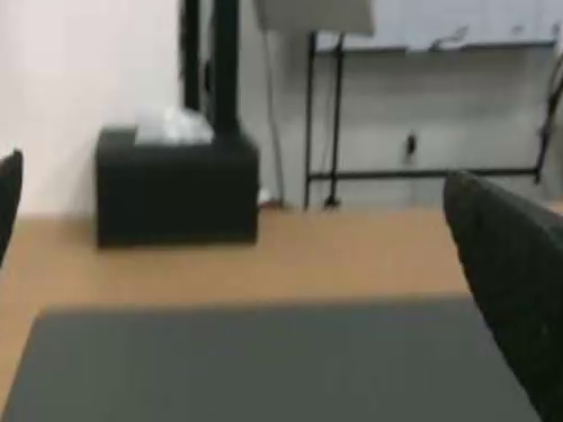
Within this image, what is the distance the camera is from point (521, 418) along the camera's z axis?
17.85 inches

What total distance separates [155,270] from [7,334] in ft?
0.607

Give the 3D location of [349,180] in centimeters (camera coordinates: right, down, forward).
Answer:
(37.6, -13.4, 328.0)

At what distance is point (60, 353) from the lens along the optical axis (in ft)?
1.514

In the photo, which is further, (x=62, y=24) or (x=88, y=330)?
(x=62, y=24)

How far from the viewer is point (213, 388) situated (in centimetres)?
44.3

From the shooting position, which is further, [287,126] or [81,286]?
[287,126]

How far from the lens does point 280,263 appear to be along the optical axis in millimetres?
673

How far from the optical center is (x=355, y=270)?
0.670 meters

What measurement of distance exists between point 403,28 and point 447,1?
0.257 m

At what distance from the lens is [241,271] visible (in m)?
0.645

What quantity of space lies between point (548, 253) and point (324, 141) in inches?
120.72

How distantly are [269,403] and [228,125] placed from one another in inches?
21.47

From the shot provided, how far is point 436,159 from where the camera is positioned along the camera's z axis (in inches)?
132.52

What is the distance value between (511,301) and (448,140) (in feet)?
11.096

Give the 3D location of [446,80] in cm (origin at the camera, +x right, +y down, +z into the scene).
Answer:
(90.9, -55.6, 327.2)

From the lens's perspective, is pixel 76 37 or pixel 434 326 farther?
pixel 76 37

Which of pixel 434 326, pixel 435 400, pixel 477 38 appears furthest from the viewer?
pixel 477 38

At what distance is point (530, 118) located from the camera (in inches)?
135.58

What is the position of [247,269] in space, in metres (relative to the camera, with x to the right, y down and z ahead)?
(-0.042, 0.051, 0.646)

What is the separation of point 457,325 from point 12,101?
591 millimetres

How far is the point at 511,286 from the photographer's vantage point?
11.4 centimetres

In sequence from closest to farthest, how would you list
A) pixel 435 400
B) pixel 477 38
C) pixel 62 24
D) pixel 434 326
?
pixel 435 400 < pixel 434 326 < pixel 62 24 < pixel 477 38
